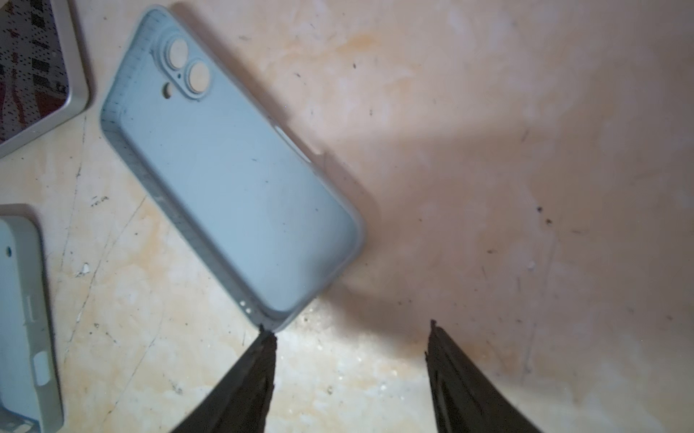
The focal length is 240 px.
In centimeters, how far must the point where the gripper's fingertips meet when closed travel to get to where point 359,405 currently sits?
4.5

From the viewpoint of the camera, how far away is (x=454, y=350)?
7.9cm

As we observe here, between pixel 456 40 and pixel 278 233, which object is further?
pixel 278 233

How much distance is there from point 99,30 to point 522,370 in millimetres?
269

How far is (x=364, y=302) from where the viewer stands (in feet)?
0.37

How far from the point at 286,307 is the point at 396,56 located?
12.1 cm

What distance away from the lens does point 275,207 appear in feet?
0.39

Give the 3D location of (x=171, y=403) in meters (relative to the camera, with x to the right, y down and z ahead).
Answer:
(-0.110, 0.110, 0.147)

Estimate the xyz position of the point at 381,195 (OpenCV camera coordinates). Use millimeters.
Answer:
(13, -6, 108)

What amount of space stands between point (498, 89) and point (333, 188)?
0.08m

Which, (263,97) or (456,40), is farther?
(263,97)

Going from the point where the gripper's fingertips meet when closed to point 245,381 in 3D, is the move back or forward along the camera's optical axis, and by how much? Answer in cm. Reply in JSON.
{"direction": "back", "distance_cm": 2.5}

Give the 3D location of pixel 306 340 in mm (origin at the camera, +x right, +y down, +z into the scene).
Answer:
(-23, 61, 122)

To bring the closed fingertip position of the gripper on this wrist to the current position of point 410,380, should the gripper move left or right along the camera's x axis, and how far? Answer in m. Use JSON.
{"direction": "right", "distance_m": 0.028}

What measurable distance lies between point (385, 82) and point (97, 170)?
17.7 cm

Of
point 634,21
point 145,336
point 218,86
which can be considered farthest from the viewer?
point 145,336

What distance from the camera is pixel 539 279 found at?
95mm

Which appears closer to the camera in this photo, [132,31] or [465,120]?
[465,120]

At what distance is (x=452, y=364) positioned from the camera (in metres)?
0.07

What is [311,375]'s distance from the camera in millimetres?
123

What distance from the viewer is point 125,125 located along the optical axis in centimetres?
13.9

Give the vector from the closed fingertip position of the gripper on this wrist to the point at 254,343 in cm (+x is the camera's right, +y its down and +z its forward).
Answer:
(-3.2, -0.8, -1.1)

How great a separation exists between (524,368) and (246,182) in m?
0.15

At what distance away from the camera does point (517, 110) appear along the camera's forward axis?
0.304ft

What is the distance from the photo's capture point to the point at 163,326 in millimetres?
144

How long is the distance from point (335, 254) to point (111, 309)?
0.15m

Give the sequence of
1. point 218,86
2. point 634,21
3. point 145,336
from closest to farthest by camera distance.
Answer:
point 634,21
point 218,86
point 145,336
